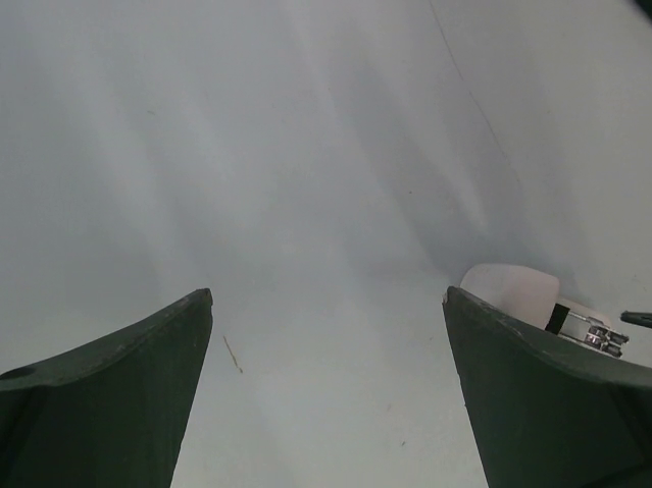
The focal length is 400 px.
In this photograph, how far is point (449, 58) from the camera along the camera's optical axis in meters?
0.237

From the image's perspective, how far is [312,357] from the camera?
24.4 cm

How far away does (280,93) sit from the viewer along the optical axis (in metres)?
0.228

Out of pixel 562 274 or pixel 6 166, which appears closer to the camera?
pixel 6 166

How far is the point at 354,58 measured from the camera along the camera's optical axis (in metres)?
0.231

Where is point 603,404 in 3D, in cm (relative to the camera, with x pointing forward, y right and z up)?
(6.5, 4.6, -2.7)

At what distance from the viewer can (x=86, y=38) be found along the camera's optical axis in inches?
8.42

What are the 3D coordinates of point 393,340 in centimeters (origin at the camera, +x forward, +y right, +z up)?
(24.9, 4.2, -6.1)

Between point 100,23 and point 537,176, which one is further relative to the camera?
point 537,176

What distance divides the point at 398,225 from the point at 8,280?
0.223 metres

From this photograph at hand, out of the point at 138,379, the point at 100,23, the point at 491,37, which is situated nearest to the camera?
the point at 138,379

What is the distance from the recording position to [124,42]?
0.709 ft

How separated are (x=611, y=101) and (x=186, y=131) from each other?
0.867ft

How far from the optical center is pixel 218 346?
0.236 m

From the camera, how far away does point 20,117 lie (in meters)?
0.214

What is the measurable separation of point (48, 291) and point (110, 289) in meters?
0.033

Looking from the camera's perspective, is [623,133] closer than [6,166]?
No

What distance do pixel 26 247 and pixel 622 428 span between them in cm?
26.5

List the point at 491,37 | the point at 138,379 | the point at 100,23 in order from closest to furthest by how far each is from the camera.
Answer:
the point at 138,379, the point at 100,23, the point at 491,37

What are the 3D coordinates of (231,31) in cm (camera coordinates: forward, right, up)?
(22.2, -5.3, 11.9)

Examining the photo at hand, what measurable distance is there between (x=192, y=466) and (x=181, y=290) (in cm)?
10.8

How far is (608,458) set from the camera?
6.3 cm

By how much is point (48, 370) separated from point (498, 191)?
24.3cm
